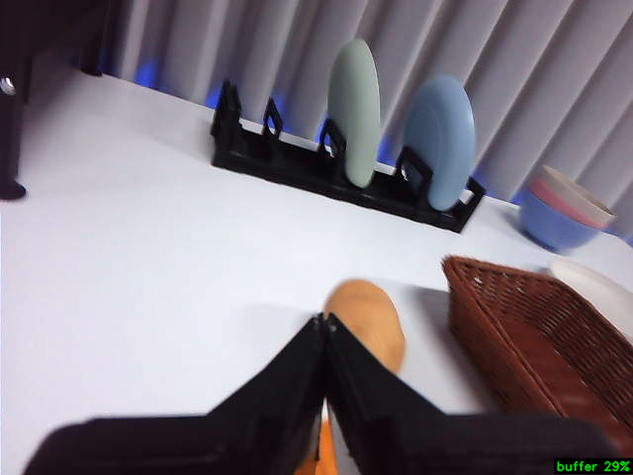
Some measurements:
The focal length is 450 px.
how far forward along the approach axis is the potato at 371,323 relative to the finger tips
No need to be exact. 155 mm
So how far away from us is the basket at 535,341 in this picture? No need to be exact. 488 mm
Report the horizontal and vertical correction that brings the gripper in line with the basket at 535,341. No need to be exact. right: 229 mm / down: 204 mm
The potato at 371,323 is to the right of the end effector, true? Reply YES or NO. YES
